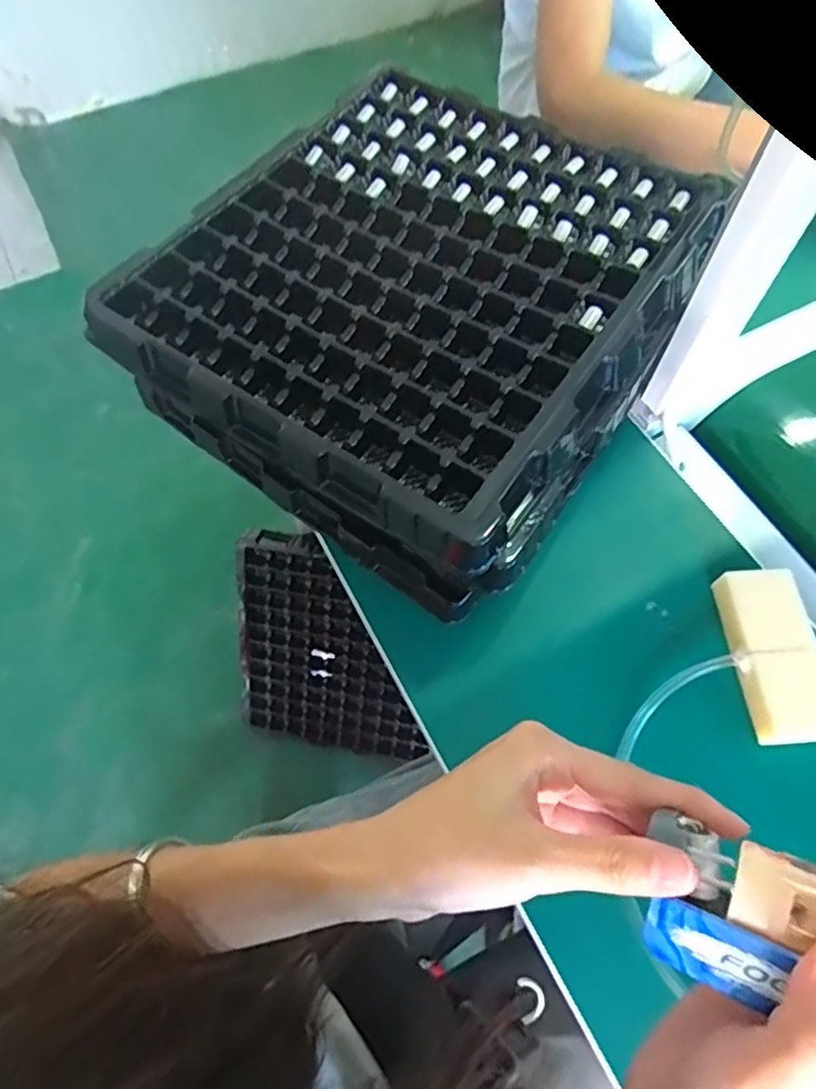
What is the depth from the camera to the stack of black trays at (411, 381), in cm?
53.6
